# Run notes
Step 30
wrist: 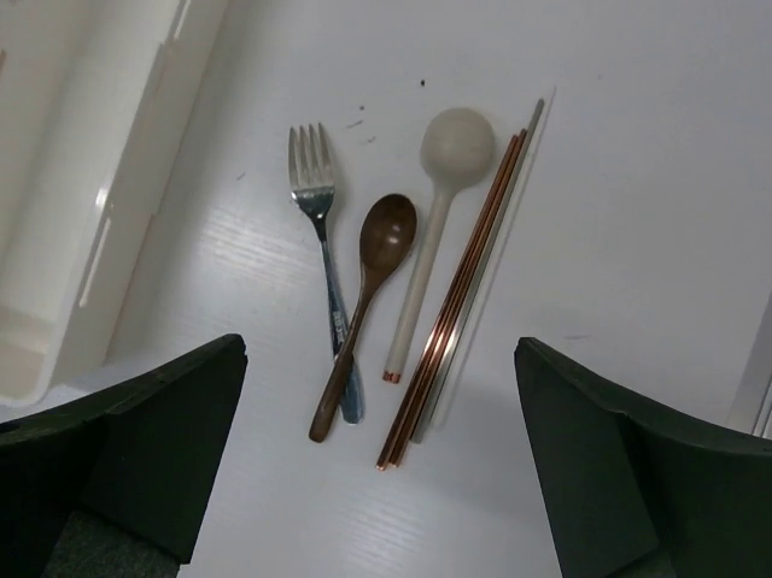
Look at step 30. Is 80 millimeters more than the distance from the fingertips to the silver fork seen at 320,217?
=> no
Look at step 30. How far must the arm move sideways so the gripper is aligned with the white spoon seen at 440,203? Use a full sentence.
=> The lateral move that lines the hand up with the white spoon seen at 440,203 is 33 millimeters right.
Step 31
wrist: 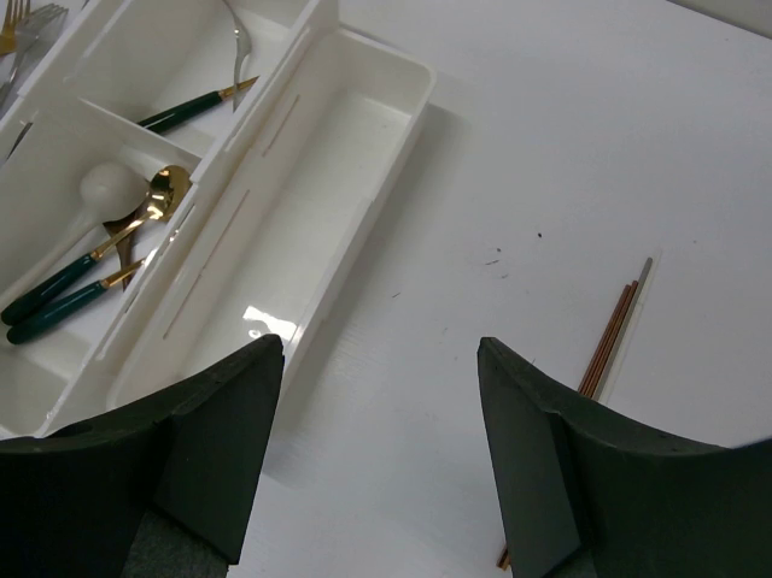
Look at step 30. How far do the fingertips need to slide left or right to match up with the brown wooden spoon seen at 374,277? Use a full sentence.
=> Taken left-right from the claw, the brown wooden spoon seen at 374,277 is located 9 millimeters left.
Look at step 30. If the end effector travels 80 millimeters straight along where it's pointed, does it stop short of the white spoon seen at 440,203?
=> yes
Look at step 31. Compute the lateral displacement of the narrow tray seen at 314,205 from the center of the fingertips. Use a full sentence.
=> In the left-right direction, the narrow tray seen at 314,205 is displaced from the claw by 63 millimeters left.
